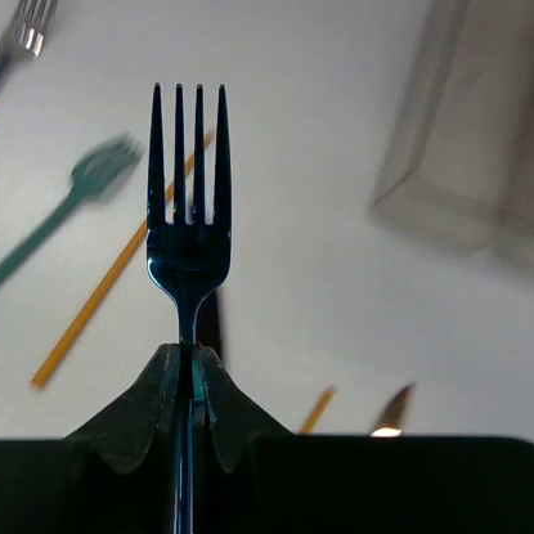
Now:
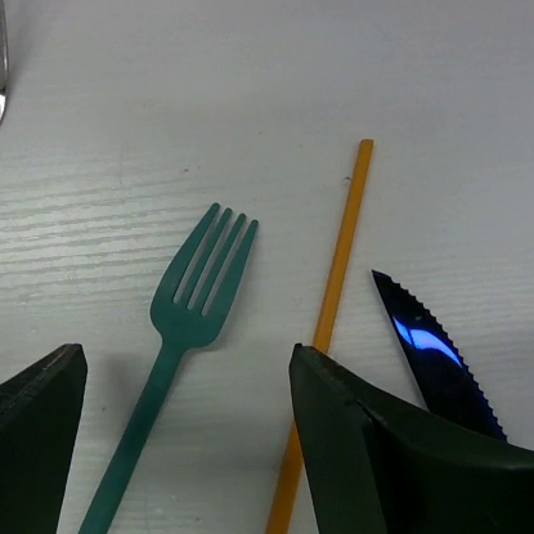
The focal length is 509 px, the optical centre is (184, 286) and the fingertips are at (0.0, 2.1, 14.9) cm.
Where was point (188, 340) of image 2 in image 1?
[86, 189]
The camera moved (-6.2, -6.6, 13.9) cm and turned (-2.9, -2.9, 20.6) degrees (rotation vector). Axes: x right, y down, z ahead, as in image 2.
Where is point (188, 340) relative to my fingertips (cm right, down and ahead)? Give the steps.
Match in image 1: (86, 189)
Lens distortion: small
Corrected for the turn = (86, 189) rotated by (2.9, 2.9, -20.6) degrees = (79, 200)
Parallax in y = 200 − 340 = -140 px
Pixels from centre = 200 − 286 = -86 px
Depth = (focal length × move down − pixels from centre × move ahead) / parallax = (509 × (-6.6) − (-86) × 13.9) / (-140) = (-3359.4 − (-1195.4)) / (-140) = -2164 / (-140) = 15.5 cm
Right of the camera = (x − centre x) × depth / focal length = (188 − 184) × 15.5 / 509 = 0.1 cm
Down from the camera = (y − centre y) × depth / focal length = (340 − 286) × 15.5 / 509 = 1.6 cm
From the fingertips = (right, down, depth) − fingertips = (0.1, 1.6, 15.5) − (0.0, 2.1, 14.9) = (0.1, -0.5, 0.6) cm
If I closed now, would that point be between the fingertips? maybe
